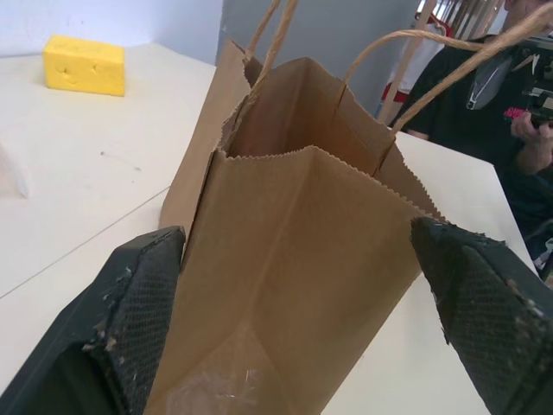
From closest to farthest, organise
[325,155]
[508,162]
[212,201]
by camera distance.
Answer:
1. [212,201]
2. [325,155]
3. [508,162]

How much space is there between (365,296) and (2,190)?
307 millimetres

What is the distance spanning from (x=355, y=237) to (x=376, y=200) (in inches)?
0.66

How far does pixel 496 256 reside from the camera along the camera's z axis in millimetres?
71

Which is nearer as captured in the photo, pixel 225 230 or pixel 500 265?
pixel 500 265

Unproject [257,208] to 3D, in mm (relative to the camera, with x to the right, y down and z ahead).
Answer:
(-7, 0, 124)

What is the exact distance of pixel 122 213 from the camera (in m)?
0.293

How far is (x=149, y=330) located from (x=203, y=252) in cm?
3.9

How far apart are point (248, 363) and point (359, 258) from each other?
3.73 inches

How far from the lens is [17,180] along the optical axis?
291 mm

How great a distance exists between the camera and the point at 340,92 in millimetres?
180

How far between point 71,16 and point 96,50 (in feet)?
0.530

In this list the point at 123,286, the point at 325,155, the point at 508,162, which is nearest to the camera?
the point at 123,286

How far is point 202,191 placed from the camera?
99 mm

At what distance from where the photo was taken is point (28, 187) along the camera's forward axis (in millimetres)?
289

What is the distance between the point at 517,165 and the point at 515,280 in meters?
1.084

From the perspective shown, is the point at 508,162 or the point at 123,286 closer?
the point at 123,286

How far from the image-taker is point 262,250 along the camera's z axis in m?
0.149

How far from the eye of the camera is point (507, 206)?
0.523 m

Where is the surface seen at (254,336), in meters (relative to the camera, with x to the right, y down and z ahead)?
(-0.012, 0.068, 0.181)

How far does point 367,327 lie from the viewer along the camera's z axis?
0.127 m

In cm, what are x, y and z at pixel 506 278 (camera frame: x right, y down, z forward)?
(4.4, 1.3, 6.4)

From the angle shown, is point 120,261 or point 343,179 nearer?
point 120,261
